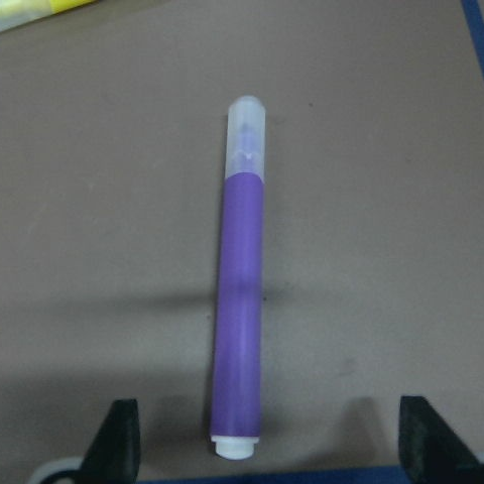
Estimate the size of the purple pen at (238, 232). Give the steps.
True size ~ 14.2 cm
Opposite edges: (234, 459), (241, 97)
Size in pixels = sqrt((241 - 234)**2 + (459 - 97)**2) = 362 px
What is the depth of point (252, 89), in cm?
21.0
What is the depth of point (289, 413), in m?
0.16
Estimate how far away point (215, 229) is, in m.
0.18
